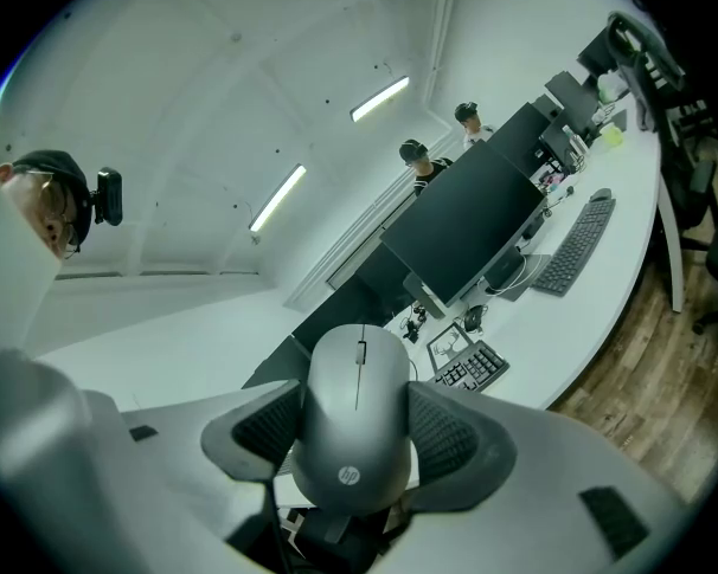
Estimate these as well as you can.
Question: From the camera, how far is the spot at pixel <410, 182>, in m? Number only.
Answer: 3.349

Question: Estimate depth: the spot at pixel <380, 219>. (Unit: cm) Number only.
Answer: 364.0

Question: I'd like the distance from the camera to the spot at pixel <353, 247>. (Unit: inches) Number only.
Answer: 145.5

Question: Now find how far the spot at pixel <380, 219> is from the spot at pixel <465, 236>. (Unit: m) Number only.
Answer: 3.392

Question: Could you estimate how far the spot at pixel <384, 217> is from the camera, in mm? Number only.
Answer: 3667

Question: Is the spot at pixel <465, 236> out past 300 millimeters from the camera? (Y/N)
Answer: Y.

